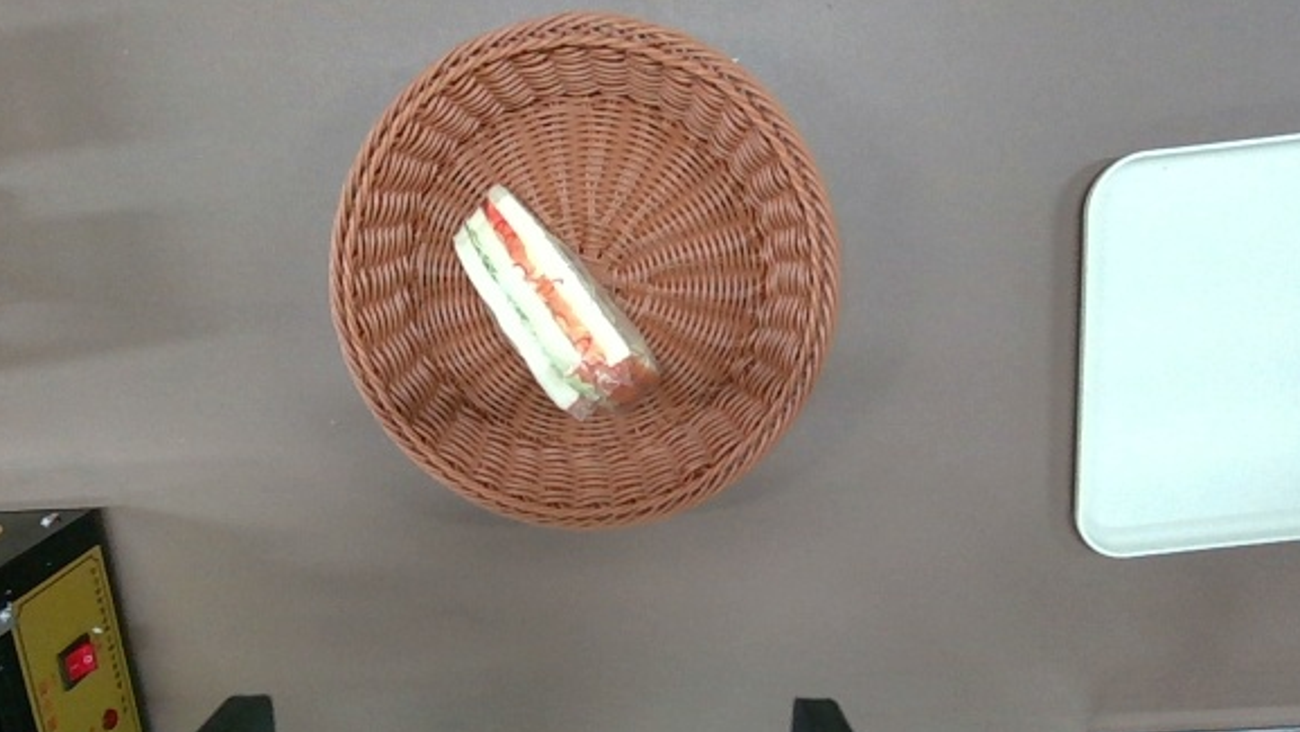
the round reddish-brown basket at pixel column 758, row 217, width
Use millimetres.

291 millimetres

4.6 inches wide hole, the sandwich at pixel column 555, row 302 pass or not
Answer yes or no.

Yes

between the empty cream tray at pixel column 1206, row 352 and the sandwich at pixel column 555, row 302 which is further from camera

The empty cream tray

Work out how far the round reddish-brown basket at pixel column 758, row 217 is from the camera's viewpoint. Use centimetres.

52.8 centimetres

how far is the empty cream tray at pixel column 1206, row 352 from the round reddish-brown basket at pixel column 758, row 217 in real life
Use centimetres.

30.8 centimetres

